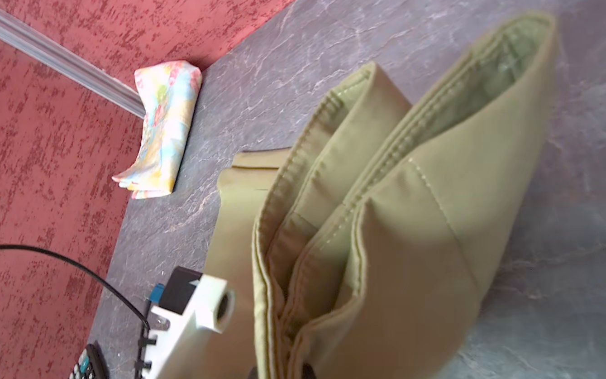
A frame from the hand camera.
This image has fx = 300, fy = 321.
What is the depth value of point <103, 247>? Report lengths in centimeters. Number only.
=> 63.1
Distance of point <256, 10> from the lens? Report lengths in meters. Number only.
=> 0.510
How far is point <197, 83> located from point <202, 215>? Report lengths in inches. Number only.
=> 10.2
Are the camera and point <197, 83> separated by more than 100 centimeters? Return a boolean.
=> False
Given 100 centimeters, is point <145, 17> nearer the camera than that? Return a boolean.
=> True
